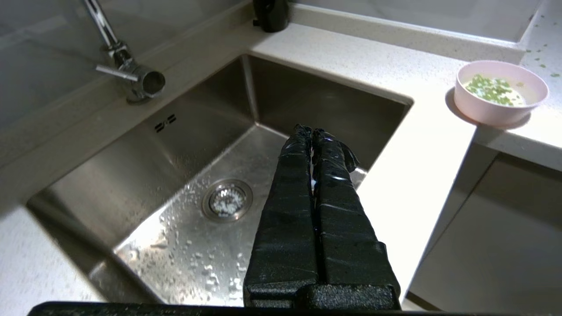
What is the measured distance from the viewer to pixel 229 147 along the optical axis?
2.408 ft

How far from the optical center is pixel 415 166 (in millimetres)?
391

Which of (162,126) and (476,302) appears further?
(476,302)

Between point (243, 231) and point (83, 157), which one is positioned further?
point (243, 231)

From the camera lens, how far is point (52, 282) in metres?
0.332

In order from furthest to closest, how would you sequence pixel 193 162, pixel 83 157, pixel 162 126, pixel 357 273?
1. pixel 193 162
2. pixel 162 126
3. pixel 83 157
4. pixel 357 273

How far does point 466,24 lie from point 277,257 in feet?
2.081

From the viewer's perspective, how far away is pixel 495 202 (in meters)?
0.526

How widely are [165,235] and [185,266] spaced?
84 mm

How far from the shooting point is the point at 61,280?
334 millimetres

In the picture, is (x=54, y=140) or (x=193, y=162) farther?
(x=193, y=162)

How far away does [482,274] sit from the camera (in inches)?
26.80

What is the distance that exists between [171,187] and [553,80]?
75.9 centimetres

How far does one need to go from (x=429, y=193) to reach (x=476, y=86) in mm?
230

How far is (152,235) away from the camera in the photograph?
0.591 m

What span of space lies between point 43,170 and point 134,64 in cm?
22.2

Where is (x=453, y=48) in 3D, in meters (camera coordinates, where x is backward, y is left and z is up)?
(-0.549, -0.336, 0.223)

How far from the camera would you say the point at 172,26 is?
1.997 feet

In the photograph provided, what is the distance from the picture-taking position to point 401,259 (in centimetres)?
31.0

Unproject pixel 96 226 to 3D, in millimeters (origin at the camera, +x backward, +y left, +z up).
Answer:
(-525, 338, -116)

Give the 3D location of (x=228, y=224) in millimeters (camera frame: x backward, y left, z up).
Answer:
(-601, 108, -127)

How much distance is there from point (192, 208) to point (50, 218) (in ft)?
0.817

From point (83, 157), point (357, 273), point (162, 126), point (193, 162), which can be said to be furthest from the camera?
point (193, 162)
